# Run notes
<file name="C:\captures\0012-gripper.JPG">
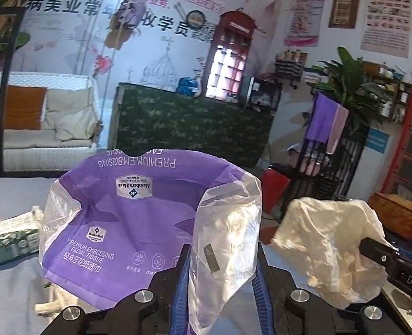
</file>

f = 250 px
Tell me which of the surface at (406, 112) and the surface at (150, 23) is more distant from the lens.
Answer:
surface at (150, 23)
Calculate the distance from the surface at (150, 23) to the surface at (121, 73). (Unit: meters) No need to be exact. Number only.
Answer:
0.6
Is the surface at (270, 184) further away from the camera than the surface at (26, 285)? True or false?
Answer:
true
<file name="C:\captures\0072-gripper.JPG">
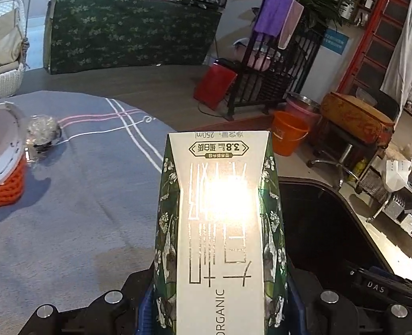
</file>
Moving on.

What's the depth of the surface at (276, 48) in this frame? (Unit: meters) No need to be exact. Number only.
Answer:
1.6
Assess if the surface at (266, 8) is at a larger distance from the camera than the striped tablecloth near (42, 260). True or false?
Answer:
true
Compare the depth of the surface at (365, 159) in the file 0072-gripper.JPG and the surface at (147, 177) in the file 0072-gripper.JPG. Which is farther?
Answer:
surface at (365, 159) in the file 0072-gripper.JPG
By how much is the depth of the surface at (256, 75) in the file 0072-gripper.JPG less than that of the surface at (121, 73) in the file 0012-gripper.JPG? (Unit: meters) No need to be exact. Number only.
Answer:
0.7
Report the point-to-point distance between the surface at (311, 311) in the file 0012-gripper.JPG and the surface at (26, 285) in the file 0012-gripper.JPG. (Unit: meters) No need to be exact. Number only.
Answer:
0.3
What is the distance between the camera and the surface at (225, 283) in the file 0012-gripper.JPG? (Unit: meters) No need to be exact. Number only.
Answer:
0.1
